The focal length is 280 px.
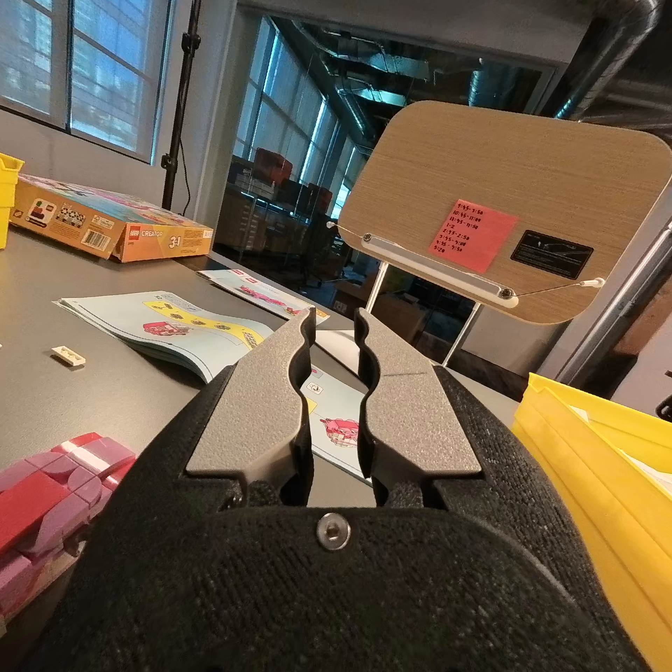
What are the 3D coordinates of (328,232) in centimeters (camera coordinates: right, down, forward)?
(-10.9, -143.5, 391.1)

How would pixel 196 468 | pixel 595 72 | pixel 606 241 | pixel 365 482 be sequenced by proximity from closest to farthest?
1. pixel 196 468
2. pixel 365 482
3. pixel 606 241
4. pixel 595 72

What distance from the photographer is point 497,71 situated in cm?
285.2

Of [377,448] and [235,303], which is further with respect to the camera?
[235,303]

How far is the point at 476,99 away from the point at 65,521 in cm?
467.6

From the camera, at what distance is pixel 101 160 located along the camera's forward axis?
99.77 inches

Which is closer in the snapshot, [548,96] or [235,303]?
[235,303]

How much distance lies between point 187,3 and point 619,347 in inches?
185.92

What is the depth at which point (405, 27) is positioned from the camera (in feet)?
7.330

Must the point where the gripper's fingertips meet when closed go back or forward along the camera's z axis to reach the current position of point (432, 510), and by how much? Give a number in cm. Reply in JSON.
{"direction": "back", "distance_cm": 10.0}

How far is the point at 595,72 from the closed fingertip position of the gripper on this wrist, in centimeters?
336.2

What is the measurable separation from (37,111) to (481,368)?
4.603 meters

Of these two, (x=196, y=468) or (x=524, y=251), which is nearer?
(x=196, y=468)

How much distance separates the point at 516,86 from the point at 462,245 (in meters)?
4.001

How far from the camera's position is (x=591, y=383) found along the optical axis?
7.397 ft

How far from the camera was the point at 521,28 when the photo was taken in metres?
1.985

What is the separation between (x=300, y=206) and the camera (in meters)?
4.556

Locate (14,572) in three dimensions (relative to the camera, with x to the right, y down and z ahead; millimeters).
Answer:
(-94, 69, 83)

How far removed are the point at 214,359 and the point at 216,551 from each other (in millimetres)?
229

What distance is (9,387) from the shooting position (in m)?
0.178

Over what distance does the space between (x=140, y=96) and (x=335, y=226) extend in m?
2.340

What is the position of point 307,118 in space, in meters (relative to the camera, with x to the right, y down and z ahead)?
(-0.474, -3.654, 4.743)

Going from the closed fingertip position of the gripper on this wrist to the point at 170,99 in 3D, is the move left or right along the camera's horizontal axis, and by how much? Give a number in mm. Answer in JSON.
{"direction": "left", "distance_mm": 1641}

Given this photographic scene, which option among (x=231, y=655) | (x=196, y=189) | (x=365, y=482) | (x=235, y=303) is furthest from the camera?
(x=196, y=189)

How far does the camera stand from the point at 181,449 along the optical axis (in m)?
0.069

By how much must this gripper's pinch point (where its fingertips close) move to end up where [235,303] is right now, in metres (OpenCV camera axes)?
(-0.158, -0.037, 0.290)

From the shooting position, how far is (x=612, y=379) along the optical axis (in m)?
2.198
